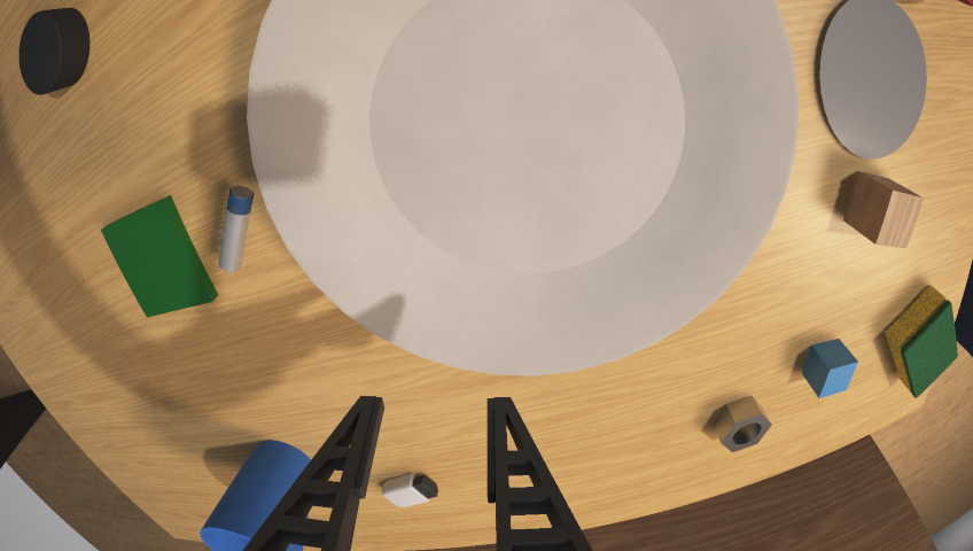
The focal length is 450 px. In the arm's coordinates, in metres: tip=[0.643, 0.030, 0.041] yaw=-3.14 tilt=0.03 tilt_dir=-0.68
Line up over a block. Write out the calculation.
Block: at (882, 210)
Going straight down, the gripper lands at: (460, 245)
Gap right in the picture ≈ 0.241 m
Gap up in the picture ≈ 0.039 m
Picture right, in the arm's axes = (cos(yaw), sin(yaw)) = (cos(-3.14), sin(-3.14)) = (-1.000, -0.002)
Picture up, in the arm's axes = (-sin(yaw), cos(yaw)) = (0.002, -1.000)
Move = gap right × picture right + gap up × picture up = 0.241 × (-1.000, -0.002) + 0.039 × (0.002, -1.000) = (-0.241, -0.039) m
Target = tip + move = (0.643, 0.030) + (-0.241, -0.039) = (0.402, -0.009) m
Length of the move = √((-0.241)² + (-0.039)²) = 0.244 m
Lined up before the move (within 0.02 m)? 0.244 ≥ 0.02, so no
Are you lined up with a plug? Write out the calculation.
Plug: at (410, 490)
Going straight down, the gripper lands at: (460, 245)
Gap right in the picture ≈ -0.050 m
Gap up in the picture ≈ -0.211 m
Picture right, in the arm's axes = (cos(yaw), sin(yaw)) = (cos(-3.14), sin(-3.14)) = (-1.000, -0.002)
Picture up, in the arm's axes = (-sin(yaw), cos(yaw)) = (0.002, -1.000)
Move = gap right × picture right + gap up × picture up = -0.050 × (-1.000, -0.002) + (-0.211) × (0.002, -1.000) = (0.050, 0.211) m
Target = tip + move = (0.643, 0.030) + (0.050, 0.211) = (0.693, 0.241) m
Length of the move = √(0.050² + 0.211²) = 0.217 m
Lined up (within 0.02 m)? 0.217 ≥ 0.02, so no
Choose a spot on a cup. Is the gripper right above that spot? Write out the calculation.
Cup: at (254, 496)
Going straight down, the gripper lands at: (460, 245)
Gap right in the picture ≈ -0.157 m
Gap up in the picture ≈ -0.171 m
Picture right, in the arm's axes = (cos(yaw), sin(yaw)) = (cos(-3.14), sin(-3.14)) = (-1.000, -0.002)
Picture up, in the arm's axes = (-sin(yaw), cos(yaw)) = (0.002, -1.000)
Move = gap right × picture right + gap up × picture up = -0.157 × (-1.000, -0.002) + (-0.171) × (0.002, -1.000) = (0.157, 0.171) m
Target = tip + move = (0.643, 0.030) + (0.157, 0.171) = (0.800, 0.201) m
Length of the move = √(0.157² + 0.171²) = 0.232 m
Lined up (within 0.02 m)? 0.232 ≥ 0.02, so no
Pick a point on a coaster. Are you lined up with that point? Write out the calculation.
Coaster: at (871, 76)
Going straight down, the gripper lands at: (460, 245)
Gap right in the picture ≈ 0.235 m
Gap up in the picture ≈ 0.112 m
Picture right, in the arm's axes = (cos(yaw), sin(yaw)) = (cos(-3.14), sin(-3.14)) = (-1.000, -0.002)
Picture up, in the arm's axes = (-sin(yaw), cos(yaw)) = (0.002, -1.000)
Move = gap right × picture right + gap up × picture up = 0.235 × (-1.000, -0.002) + 0.112 × (0.002, -1.000) = (-0.235, -0.112) m
Target = tip + move = (0.643, 0.030) + (-0.235, -0.112) = (0.408, -0.082) m
Length of the move = √((-0.235)² + (-0.112)²) = 0.260 m
Lined up (within 0.02 m)? 0.260 ≥ 0.02, so no
